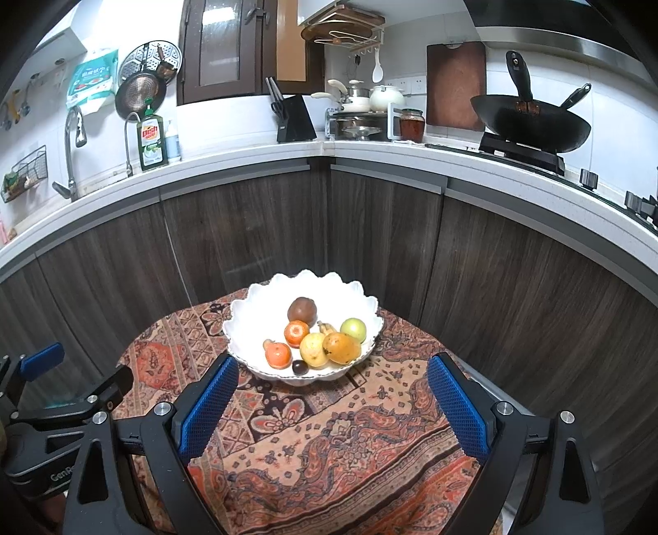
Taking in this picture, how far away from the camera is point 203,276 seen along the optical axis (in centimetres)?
61.2

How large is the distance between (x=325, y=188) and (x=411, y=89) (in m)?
0.704

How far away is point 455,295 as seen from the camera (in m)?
0.445

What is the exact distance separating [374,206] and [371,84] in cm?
84.2

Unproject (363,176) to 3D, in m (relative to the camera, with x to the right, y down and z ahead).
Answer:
(0.072, -0.241, 0.541)

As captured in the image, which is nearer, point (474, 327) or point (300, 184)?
point (474, 327)

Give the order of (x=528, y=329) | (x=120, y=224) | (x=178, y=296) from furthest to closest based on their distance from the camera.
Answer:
(x=178, y=296)
(x=120, y=224)
(x=528, y=329)

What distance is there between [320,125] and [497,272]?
1.103 meters

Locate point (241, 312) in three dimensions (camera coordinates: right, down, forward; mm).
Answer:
(-178, 57, 476)

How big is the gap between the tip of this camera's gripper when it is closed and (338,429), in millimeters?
262

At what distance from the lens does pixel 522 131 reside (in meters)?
0.356

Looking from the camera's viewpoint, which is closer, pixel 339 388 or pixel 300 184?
pixel 339 388

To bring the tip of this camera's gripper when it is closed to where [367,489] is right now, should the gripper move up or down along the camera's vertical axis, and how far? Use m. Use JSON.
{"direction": "down", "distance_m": 0.225}

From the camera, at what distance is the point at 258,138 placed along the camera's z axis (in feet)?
3.254

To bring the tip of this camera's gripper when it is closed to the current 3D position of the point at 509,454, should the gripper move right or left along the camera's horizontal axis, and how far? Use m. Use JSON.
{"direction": "right", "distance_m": 0.050}

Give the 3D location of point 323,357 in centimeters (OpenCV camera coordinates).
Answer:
(-1.4, 11.8, 39.2)

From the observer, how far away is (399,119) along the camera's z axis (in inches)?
32.79

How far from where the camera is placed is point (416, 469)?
255 mm

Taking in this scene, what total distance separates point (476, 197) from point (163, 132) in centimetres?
104.0

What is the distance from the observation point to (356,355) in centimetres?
39.3

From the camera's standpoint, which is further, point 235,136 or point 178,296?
point 235,136

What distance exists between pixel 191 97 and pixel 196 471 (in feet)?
4.121

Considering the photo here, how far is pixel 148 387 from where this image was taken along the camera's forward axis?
353 mm

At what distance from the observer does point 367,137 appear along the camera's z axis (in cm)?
91.3

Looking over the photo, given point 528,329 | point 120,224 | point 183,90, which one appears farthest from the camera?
point 183,90

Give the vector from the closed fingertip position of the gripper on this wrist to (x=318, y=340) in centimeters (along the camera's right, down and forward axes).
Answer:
(-2.3, 5.4, 26.9)

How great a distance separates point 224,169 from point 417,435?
0.649 m
